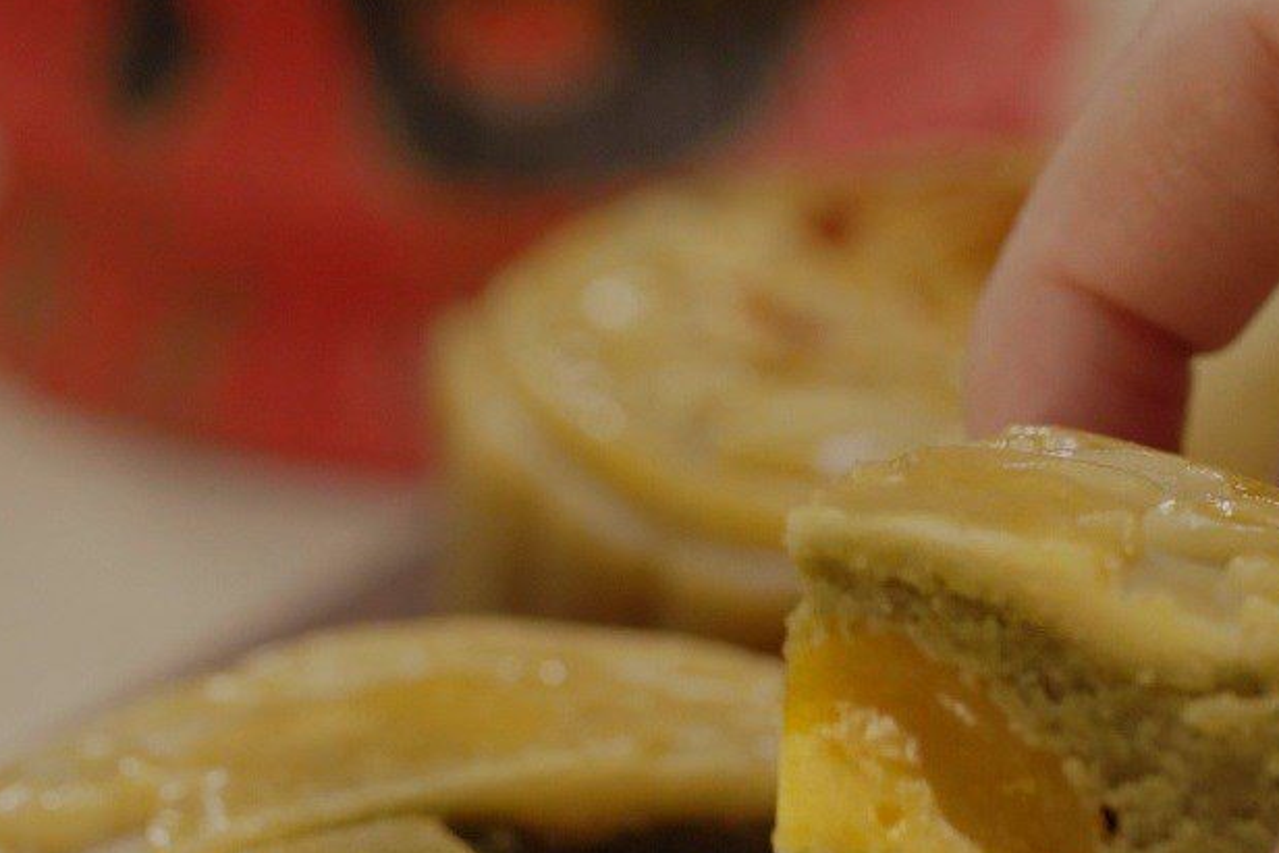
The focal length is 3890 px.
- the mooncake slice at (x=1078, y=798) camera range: 18.6 cm.
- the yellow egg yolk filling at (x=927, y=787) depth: 18.8 cm.
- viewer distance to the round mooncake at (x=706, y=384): 29.8 cm.
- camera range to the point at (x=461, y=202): 39.3 cm.
